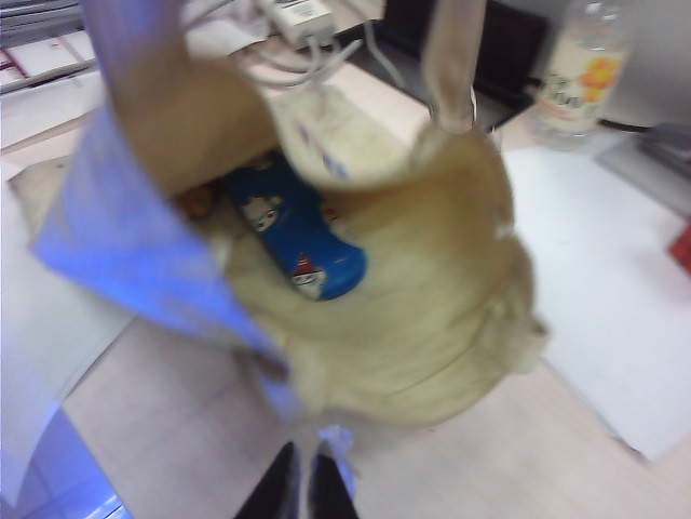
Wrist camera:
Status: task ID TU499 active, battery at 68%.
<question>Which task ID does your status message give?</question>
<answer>The active task ID is TU499.</answer>
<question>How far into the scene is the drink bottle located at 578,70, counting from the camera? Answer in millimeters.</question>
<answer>456 mm</answer>
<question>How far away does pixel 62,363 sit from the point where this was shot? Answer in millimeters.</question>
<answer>331 mm</answer>
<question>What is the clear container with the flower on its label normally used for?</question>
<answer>Holding a drink</answer>
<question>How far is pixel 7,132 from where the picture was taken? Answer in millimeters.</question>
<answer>471 mm</answer>
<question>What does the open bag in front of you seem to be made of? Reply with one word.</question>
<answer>Fabric</answer>
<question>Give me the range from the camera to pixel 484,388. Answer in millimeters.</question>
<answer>307 mm</answer>
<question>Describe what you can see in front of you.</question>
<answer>An open beige bag with a bluish outer side is held over a pale desk, and a blue patterned object is visible inside it. Around it are sheets of white paper, some white cables, a dark electronic device and a clear bottle with a flower on its label. The view is somewhat blurry, and the dark tip of what looks like a gripper shows at the bottom edge.</answer>
